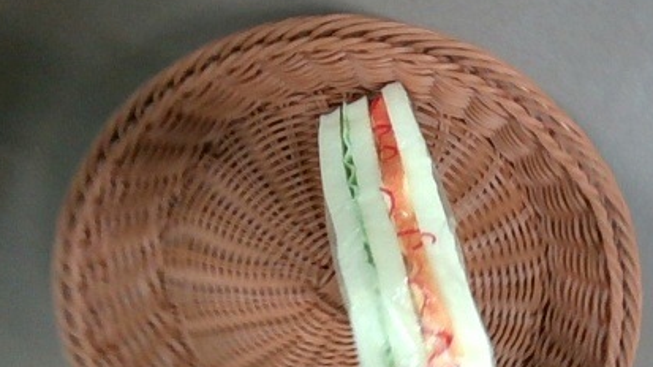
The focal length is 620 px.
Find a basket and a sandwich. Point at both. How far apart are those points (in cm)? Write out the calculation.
Basket: pixel (195, 253), depth: about 33.8 cm
Sandwich: pixel (402, 260), depth: about 25.1 cm
Difference in the image plane: about 11.7 cm
Depth difference = 33.8 - 25.1 = 8.7 cm
Straight-line distance = sqrt(difference in the image plane^2 + depth difference^2) = sqrt(11.7^2 + 8.7^2) = 14.6 cm
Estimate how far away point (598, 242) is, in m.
0.298
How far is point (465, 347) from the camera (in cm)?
23.2
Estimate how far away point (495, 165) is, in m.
0.327
